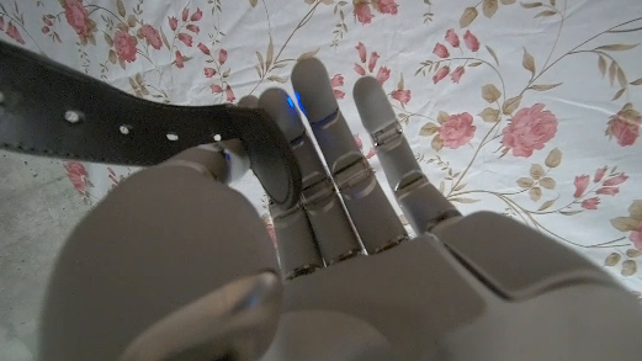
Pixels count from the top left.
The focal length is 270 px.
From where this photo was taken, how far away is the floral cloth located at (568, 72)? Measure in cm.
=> approx. 34.5 cm
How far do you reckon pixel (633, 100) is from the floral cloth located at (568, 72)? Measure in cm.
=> approx. 7.9 cm
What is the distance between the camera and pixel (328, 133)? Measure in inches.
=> approx. 4.6 in
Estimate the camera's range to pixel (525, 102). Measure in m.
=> approx. 0.369 m
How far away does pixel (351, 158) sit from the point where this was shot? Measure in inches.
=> approx. 4.6 in
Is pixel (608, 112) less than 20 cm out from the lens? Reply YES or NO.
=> NO
